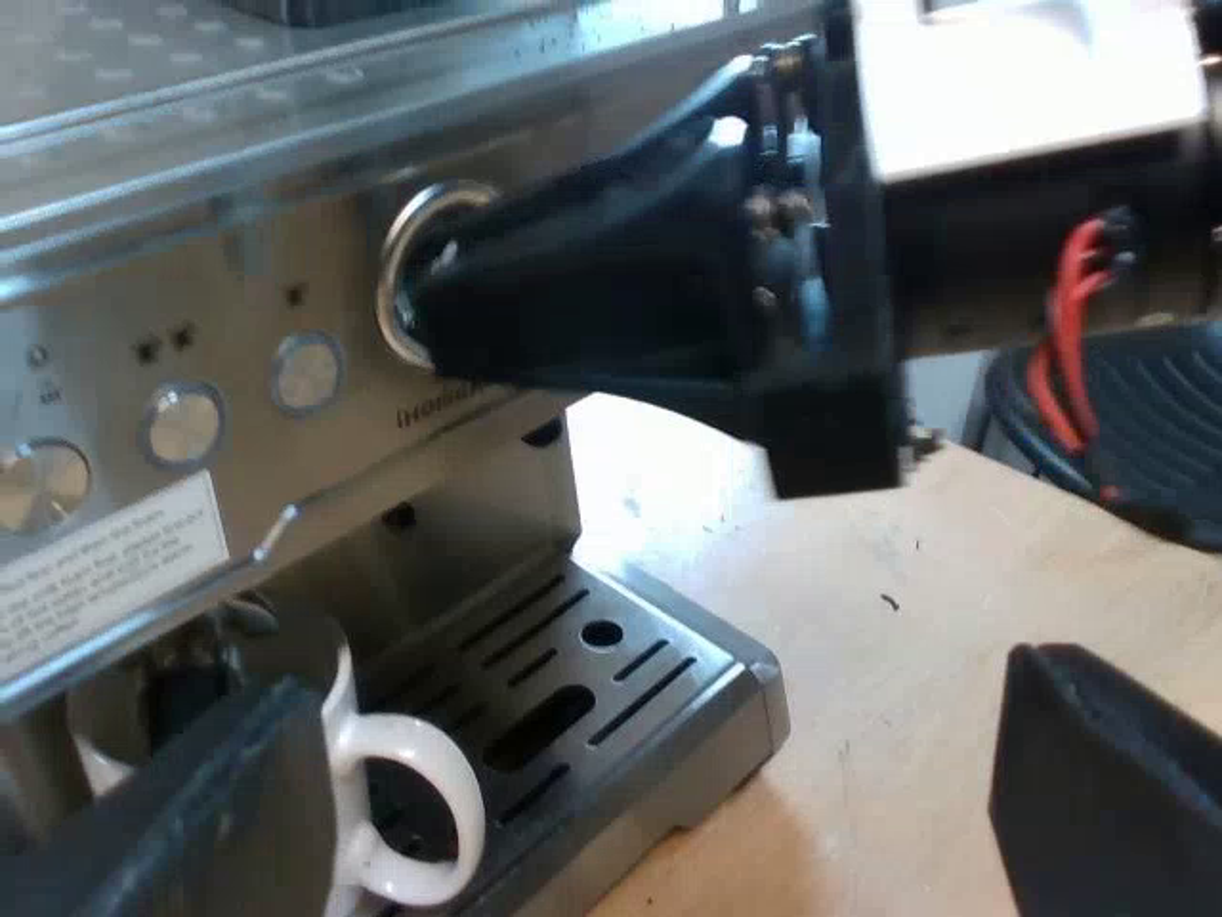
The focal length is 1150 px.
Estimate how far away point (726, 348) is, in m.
0.210
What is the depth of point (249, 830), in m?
0.097
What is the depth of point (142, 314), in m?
0.217
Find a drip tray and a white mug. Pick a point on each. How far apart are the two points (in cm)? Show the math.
Drip tray: at (608, 707), depth ≈ 46.7 cm
White mug: at (308, 650), depth ≈ 35.5 cm
Difference across the image ≈ 9.8 cm
Depth difference = 46.7 - 35.5 = 11.2 cm
Straight-line distance = sqrt(difference across the image^2 + depth difference^2) = sqrt(9.8^2 + 11.2^2) = 14.9 cm
